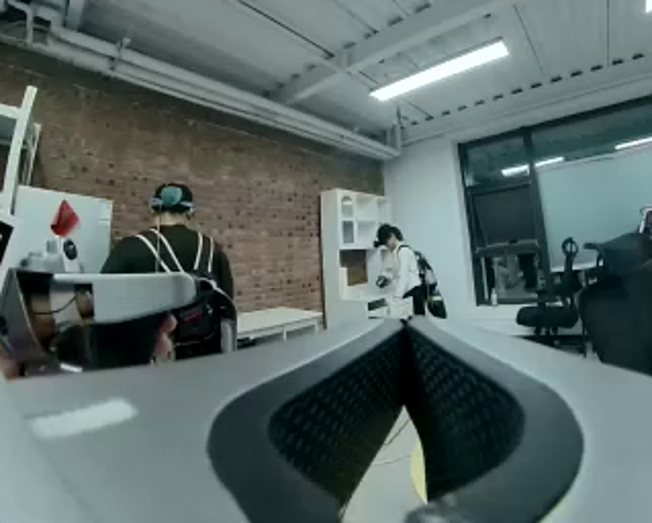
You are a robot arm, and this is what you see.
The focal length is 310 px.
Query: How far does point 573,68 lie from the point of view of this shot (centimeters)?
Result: Point 573,68 sits about 200.3 centimeters away.
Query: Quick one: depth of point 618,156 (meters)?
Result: I'd estimate 2.254 meters.
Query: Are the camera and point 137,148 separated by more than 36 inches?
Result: yes
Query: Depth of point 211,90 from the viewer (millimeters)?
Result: About 2166 millimeters.
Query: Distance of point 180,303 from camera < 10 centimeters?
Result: no
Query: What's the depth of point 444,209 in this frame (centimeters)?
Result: Around 361.6 centimeters.
